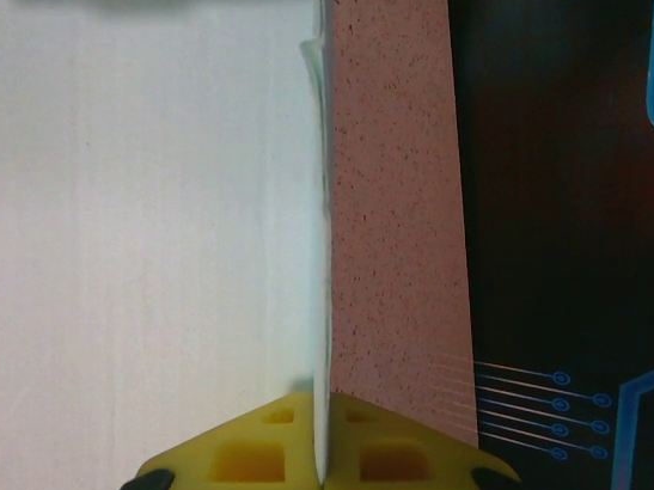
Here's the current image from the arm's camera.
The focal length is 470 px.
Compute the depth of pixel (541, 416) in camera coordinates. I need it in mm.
Around 543 mm

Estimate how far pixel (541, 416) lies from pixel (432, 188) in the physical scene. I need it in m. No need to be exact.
Around 0.33 m

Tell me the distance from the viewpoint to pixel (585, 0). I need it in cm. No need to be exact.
Around 37 cm

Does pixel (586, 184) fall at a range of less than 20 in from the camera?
Yes

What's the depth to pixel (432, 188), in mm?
Around 387 mm

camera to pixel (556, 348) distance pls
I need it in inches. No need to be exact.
Around 20 in

